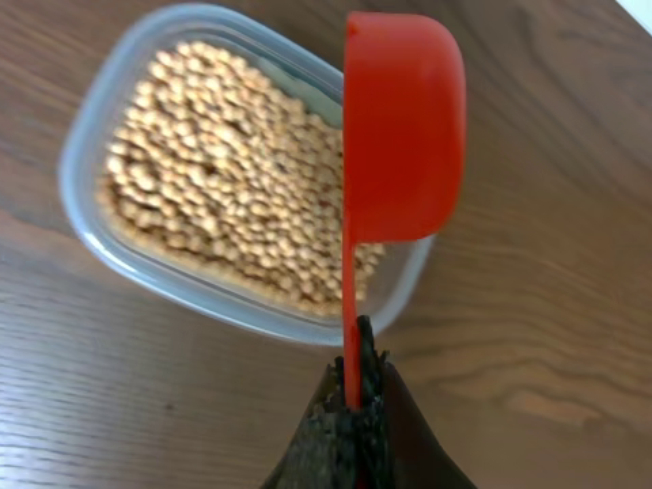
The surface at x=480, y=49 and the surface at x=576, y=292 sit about 22.3 cm from each other.
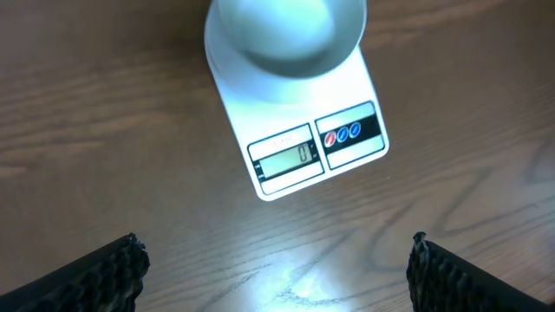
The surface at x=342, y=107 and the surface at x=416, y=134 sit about 10.5 cm from each other.
